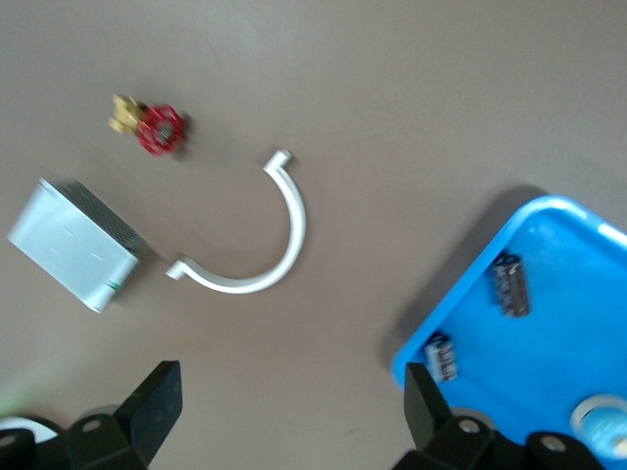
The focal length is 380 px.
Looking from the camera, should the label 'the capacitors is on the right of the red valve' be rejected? no
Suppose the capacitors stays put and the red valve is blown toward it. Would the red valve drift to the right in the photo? yes
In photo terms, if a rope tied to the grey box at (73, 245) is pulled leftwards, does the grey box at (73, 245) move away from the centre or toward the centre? away from the centre
